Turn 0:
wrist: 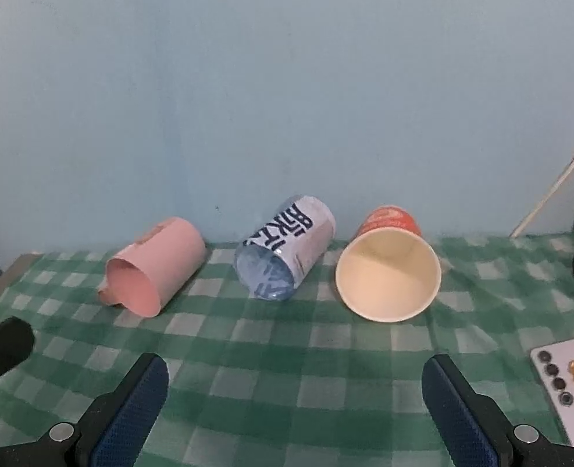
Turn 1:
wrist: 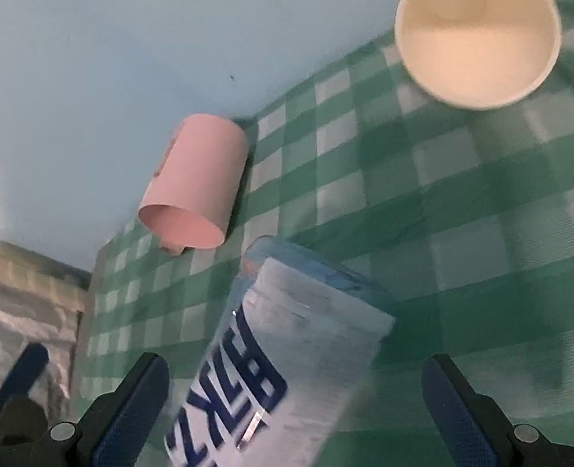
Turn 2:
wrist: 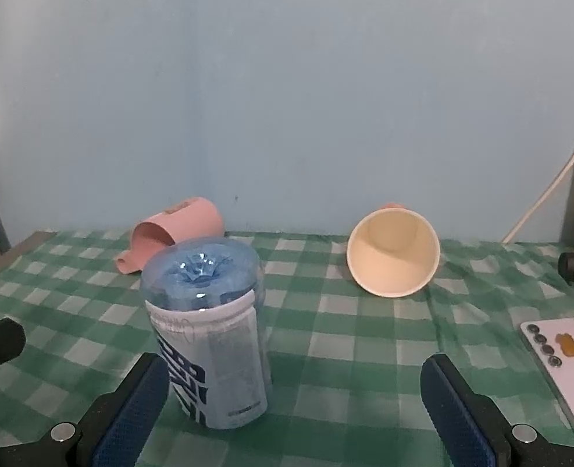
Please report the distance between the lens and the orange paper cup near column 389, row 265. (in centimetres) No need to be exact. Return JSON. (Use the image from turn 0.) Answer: {"answer_cm": 33}
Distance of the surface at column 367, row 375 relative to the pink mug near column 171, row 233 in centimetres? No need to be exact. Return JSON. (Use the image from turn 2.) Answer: {"answer_cm": 23}
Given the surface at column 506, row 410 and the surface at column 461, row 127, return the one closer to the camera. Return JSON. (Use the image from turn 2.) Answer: {"answer": "surface at column 506, row 410"}
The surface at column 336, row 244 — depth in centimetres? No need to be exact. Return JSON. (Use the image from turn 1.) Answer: {"answer_cm": 20}
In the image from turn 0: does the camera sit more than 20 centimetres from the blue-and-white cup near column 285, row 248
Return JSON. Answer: {"answer": true}
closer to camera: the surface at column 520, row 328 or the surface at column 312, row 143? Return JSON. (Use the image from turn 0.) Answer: {"answer": "surface at column 520, row 328"}
